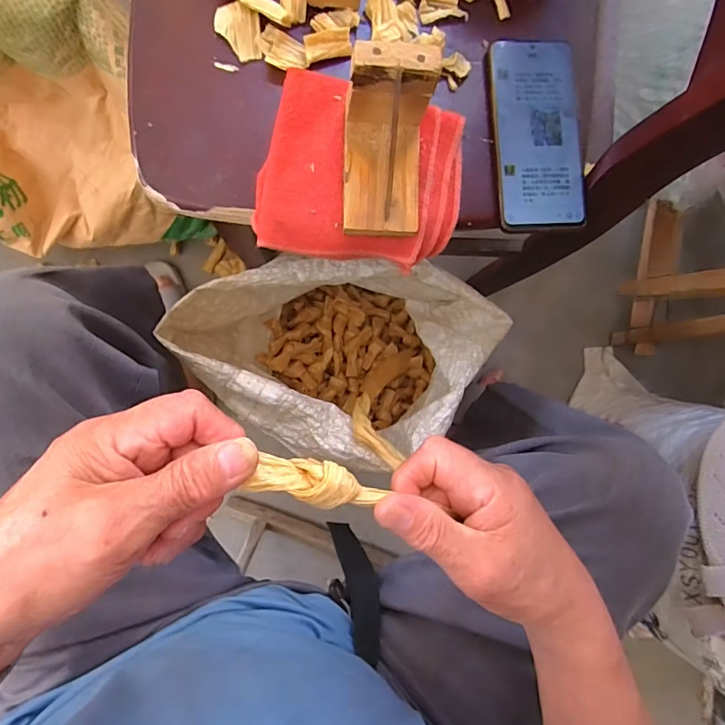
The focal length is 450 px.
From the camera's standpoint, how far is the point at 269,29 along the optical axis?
1.218 ft

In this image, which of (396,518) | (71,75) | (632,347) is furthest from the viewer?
(632,347)

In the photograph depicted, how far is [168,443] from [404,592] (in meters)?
0.295

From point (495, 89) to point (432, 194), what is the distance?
107 mm

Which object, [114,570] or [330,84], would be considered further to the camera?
[330,84]

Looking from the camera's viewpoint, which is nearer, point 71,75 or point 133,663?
point 133,663

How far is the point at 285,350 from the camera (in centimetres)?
63.8

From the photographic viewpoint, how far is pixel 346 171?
0.358 metres

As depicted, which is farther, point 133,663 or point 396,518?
point 133,663

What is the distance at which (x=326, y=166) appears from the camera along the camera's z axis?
370mm

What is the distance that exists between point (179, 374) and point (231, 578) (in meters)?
0.221

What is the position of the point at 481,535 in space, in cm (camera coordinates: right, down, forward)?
(6.1, 8.8, 23.0)

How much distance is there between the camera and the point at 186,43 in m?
0.373

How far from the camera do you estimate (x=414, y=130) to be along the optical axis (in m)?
0.365

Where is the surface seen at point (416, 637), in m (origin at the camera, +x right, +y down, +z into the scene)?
(0.046, 0.233, 0.381)

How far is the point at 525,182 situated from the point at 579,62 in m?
0.129

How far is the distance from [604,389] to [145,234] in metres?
0.810

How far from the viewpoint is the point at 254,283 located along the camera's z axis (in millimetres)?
493

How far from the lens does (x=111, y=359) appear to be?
14.40 inches

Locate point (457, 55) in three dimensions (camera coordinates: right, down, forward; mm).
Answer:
(81, -261, 383)

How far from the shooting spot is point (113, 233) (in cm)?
65.6

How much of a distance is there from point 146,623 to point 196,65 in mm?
460

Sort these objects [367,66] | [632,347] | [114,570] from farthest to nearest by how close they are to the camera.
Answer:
[632,347] > [367,66] > [114,570]
